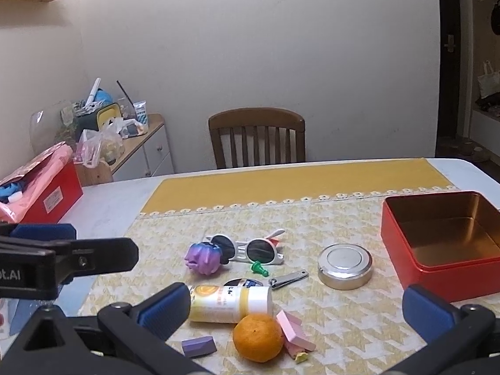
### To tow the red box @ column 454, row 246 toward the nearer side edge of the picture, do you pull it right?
Yes.

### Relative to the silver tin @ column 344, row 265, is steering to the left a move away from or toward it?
Away from.

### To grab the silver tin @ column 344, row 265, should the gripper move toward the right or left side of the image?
Right.

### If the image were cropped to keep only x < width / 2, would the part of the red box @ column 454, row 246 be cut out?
Yes.

